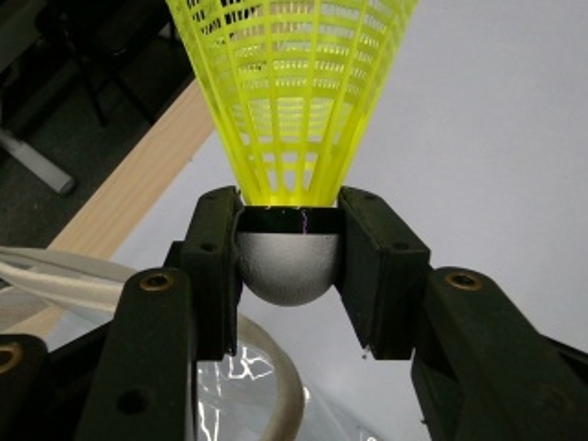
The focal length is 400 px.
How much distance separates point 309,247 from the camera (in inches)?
3.69

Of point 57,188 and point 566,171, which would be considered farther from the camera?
point 57,188

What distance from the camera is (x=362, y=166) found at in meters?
0.360

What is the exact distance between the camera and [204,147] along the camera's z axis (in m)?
0.405

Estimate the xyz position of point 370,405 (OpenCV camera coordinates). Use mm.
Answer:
(50, 123, 269)

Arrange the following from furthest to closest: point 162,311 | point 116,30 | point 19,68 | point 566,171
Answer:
1. point 19,68
2. point 116,30
3. point 566,171
4. point 162,311

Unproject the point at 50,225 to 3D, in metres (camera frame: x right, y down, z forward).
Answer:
(-0.774, 0.015, 1.198)

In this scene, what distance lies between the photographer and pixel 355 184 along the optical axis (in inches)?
13.85

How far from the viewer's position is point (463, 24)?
41.9 cm

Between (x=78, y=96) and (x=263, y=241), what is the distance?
1.688 m

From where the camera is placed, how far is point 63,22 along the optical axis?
38.15 inches

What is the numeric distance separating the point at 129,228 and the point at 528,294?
13.72 inches

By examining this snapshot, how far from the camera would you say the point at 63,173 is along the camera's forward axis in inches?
49.76

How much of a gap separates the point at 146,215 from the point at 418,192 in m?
0.250

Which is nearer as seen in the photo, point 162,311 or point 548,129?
point 162,311

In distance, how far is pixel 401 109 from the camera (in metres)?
0.382

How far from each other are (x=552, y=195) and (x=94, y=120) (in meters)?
1.460

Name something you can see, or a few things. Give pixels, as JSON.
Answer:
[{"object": "shuttlecock", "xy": [291, 138]}]
